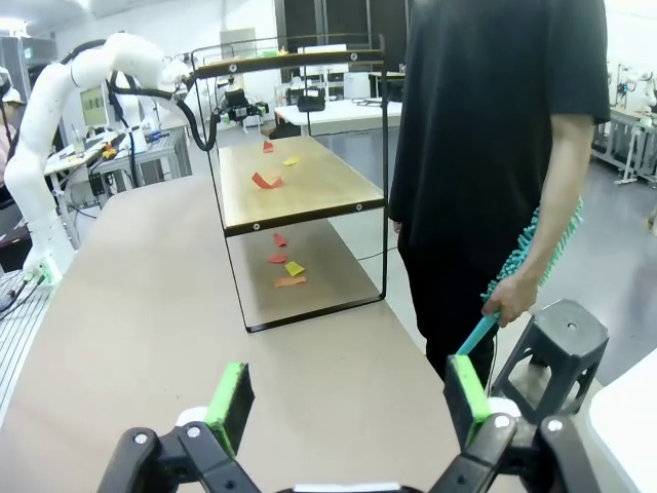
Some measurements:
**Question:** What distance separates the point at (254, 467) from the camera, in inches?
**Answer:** About 13 in.

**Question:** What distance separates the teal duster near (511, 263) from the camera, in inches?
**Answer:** About 24 in.

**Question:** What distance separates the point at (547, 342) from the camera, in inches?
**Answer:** About 38 in.

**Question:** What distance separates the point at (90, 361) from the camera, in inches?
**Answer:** About 18 in.

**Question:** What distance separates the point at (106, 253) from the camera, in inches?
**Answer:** About 29 in.

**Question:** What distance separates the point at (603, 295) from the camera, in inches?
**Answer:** About 64 in.

